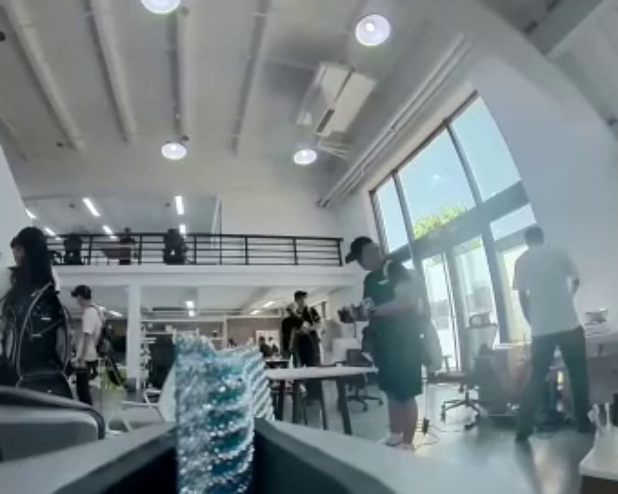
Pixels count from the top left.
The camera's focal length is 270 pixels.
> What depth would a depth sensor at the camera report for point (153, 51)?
3.87 metres
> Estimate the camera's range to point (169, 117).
5.19 metres
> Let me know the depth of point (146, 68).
4.09 metres
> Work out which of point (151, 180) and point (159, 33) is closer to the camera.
point (159, 33)
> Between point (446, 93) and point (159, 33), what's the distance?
4.85 metres
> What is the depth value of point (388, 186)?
6.37 metres
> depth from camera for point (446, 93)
4.34 metres
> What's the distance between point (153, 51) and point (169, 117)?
1.53 metres
